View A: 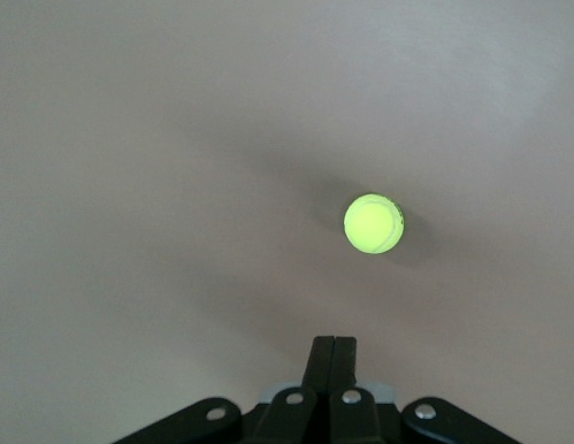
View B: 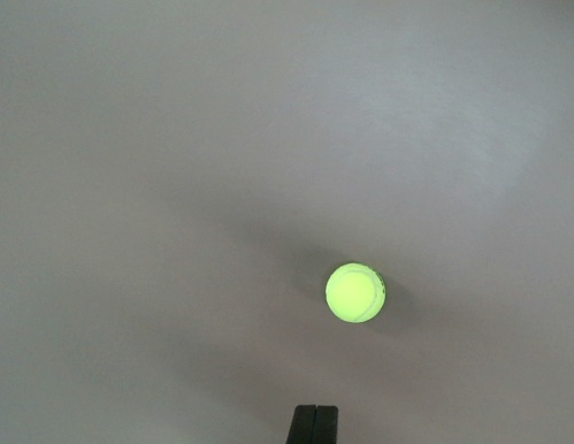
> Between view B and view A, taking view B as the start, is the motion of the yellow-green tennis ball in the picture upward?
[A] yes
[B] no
A
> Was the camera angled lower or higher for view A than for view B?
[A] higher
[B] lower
B
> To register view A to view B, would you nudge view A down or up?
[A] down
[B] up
A
